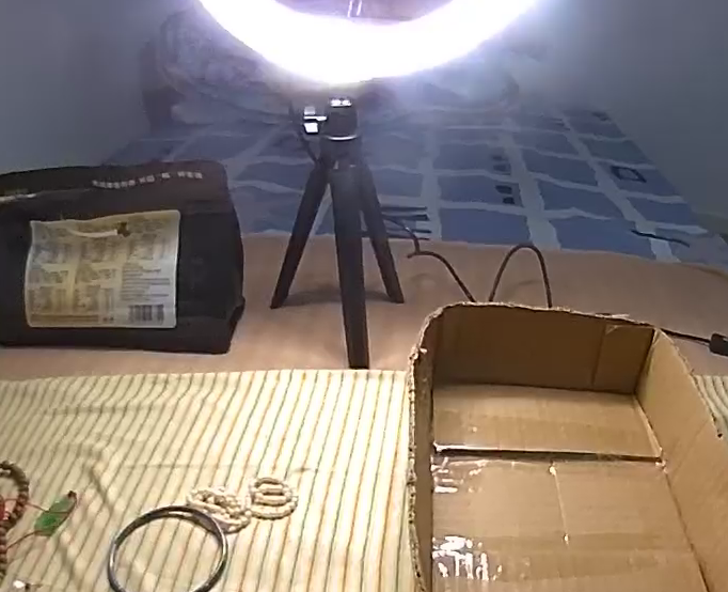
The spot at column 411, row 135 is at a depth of 118.8 centimeters.
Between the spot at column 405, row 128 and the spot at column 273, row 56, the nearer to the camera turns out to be the spot at column 273, row 56.
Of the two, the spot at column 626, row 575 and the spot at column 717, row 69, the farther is the spot at column 717, row 69.
